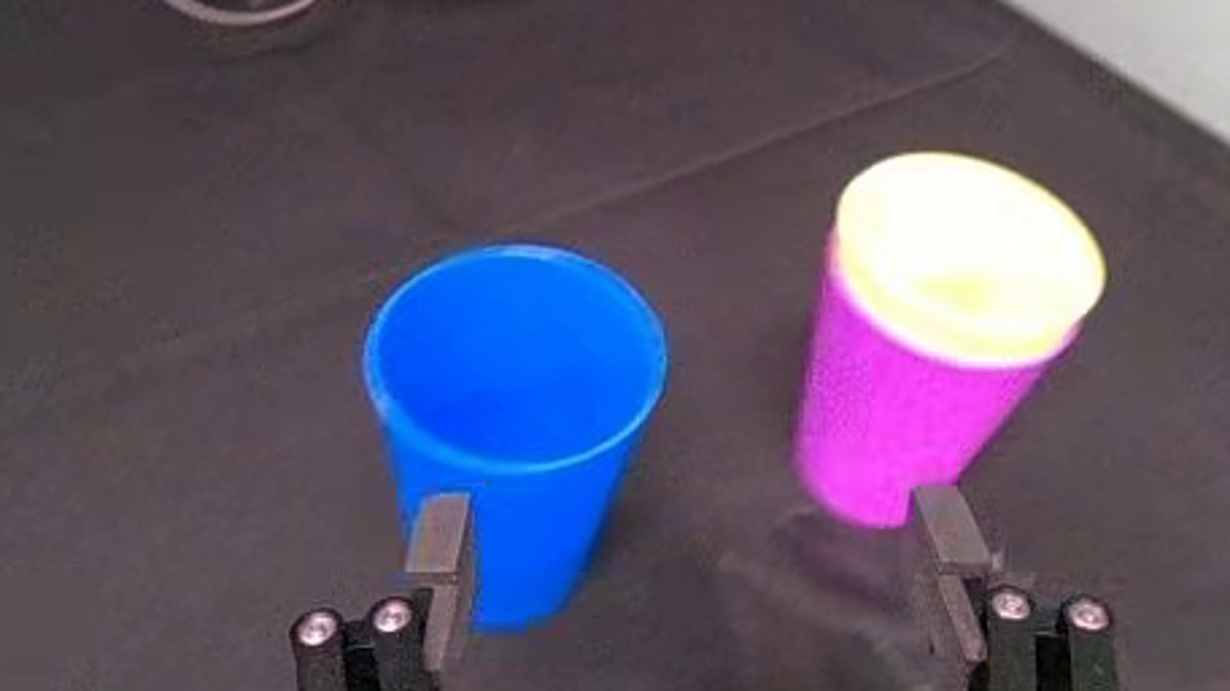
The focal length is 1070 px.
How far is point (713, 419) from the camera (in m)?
0.326
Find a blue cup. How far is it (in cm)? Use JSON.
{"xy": [521, 414], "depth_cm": 28.3}
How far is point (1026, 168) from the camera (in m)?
0.449
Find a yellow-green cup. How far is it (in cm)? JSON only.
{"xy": [967, 263], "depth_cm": 25.7}
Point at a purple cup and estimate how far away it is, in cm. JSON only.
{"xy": [896, 419], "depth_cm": 26.4}
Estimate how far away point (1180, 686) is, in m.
0.277
